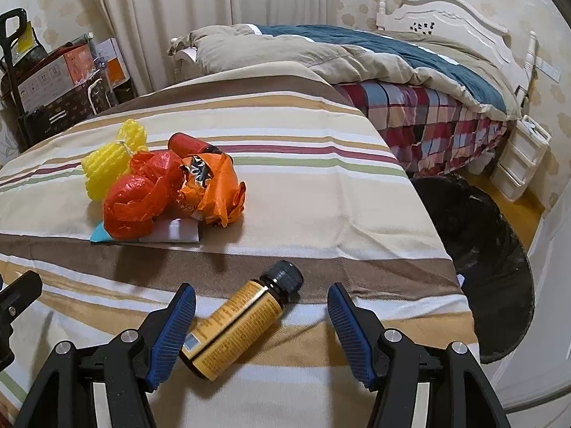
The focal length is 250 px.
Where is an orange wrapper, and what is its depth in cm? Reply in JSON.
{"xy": [212, 191], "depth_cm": 13.8}
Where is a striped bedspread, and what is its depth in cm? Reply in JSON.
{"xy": [333, 205], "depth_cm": 16.6}
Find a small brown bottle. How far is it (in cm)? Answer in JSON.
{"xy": [220, 338], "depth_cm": 9.6}
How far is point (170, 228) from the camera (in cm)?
14.9
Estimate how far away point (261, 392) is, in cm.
9.5
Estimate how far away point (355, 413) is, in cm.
8.3
